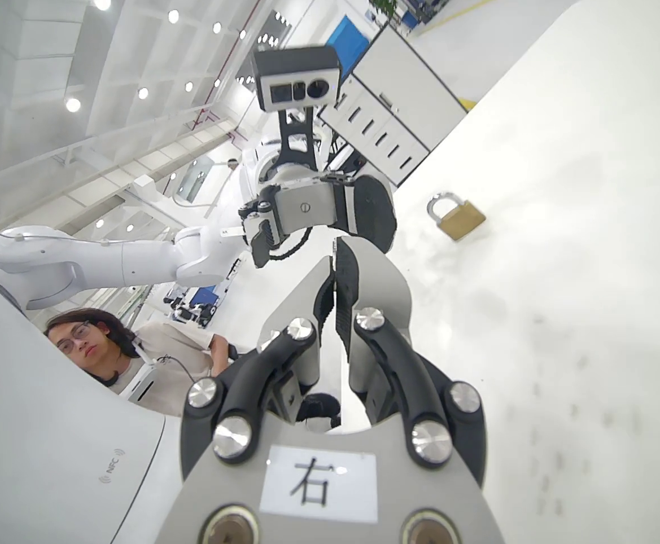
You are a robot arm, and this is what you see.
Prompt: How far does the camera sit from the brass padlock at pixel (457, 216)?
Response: 30.8 cm

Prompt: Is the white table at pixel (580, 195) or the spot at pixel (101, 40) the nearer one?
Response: the white table at pixel (580, 195)

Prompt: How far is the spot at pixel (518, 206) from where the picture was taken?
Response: 26.8 cm

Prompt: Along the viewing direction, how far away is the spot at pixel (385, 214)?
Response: 19.8 cm

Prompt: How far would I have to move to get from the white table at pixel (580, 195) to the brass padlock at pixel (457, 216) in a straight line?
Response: 11.0 cm

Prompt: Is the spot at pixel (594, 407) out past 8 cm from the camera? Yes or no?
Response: yes

